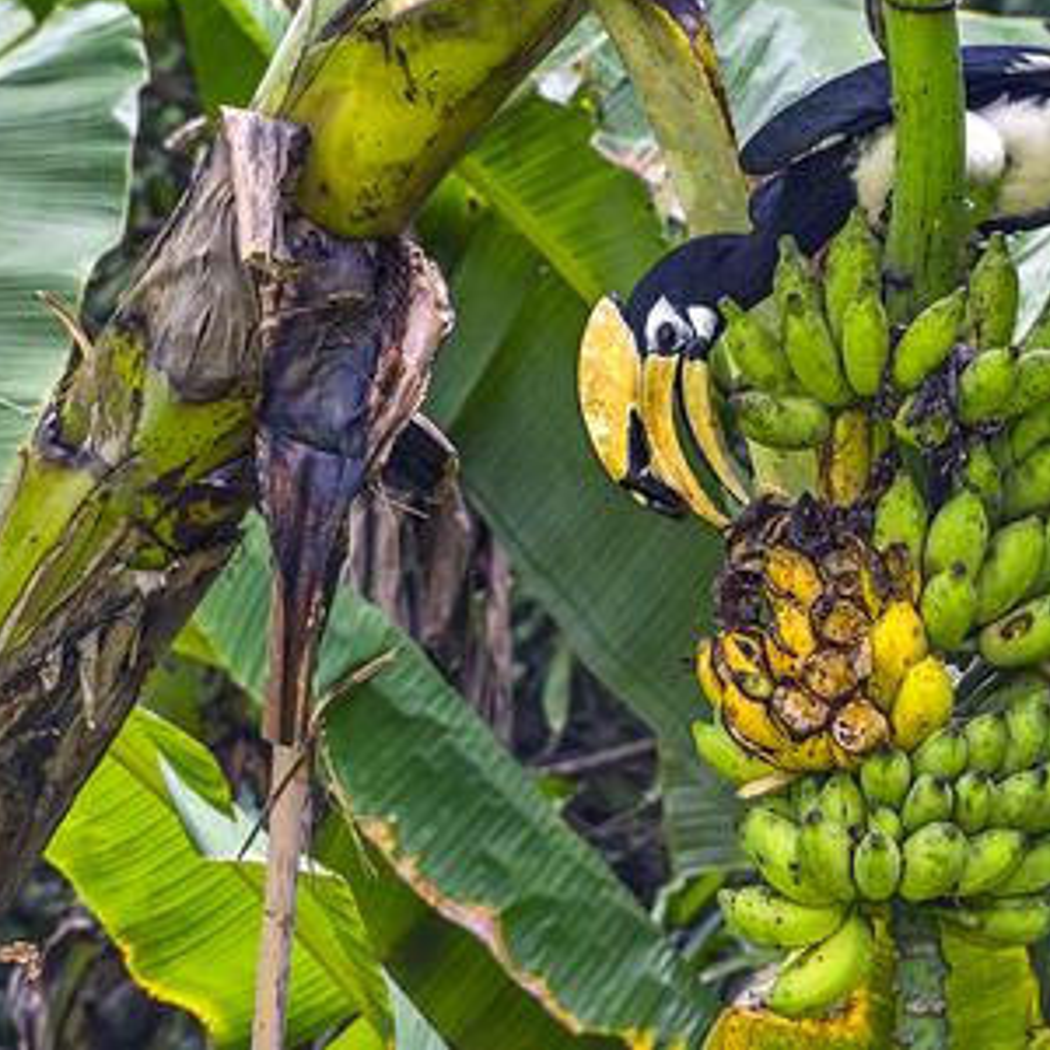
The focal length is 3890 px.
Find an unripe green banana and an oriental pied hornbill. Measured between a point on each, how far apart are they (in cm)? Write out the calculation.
Unripe green banana: pixel (778, 918), depth: about 267.4 cm
Oriental pied hornbill: pixel (852, 166), depth: about 287.7 cm
Offset across the image: about 53.5 cm
Depth offset = 287.7 - 267.4 = 20.3 cm
Straight-line distance = sqrt(offset across the image^2 + depth offset^2) = sqrt(53.5^2 + 20.3^2) = 57.2 cm
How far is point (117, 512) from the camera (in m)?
2.752
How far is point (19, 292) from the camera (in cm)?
337.5
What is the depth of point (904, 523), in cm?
259.8
